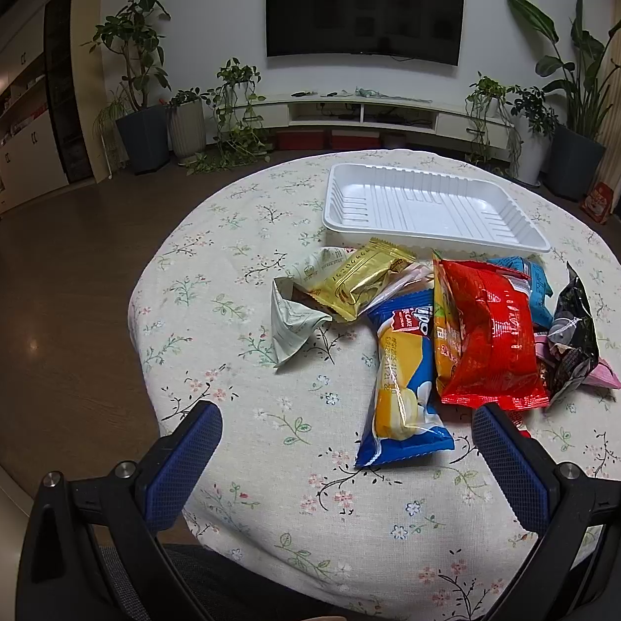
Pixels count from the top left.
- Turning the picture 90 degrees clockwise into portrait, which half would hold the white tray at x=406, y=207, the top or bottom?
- bottom
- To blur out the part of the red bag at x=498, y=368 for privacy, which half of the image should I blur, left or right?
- right
